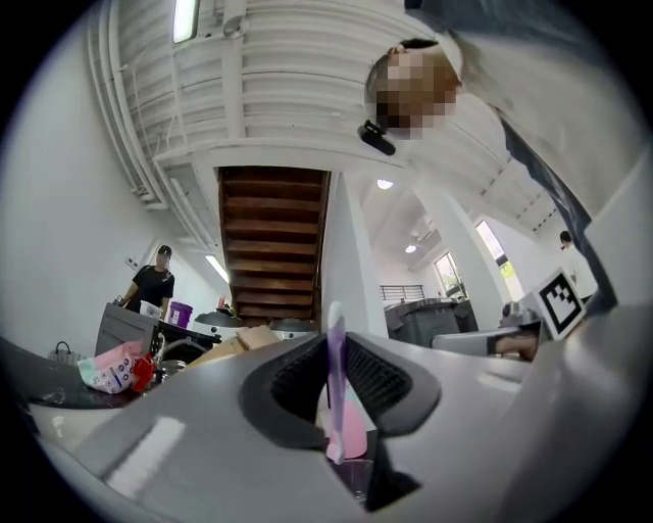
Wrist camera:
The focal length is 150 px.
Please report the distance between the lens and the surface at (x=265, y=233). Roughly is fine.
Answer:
1.8 m
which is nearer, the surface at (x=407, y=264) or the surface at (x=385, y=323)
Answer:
the surface at (x=385, y=323)
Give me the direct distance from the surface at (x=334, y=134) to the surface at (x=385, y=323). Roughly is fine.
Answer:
1.7 m
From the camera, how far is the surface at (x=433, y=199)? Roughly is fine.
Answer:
1.3 m
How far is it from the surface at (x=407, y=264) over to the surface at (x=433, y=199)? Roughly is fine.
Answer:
5.5 m
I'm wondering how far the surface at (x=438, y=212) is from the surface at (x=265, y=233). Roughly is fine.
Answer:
1.9 m
